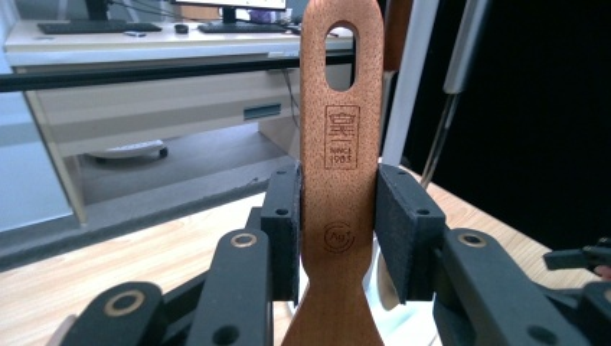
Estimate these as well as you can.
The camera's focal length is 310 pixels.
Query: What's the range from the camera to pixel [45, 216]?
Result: 1.25 metres.
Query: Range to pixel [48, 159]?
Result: 1.17 metres.
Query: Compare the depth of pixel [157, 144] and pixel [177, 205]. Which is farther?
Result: Pixel [157, 144].
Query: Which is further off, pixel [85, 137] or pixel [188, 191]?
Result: Pixel [188, 191].
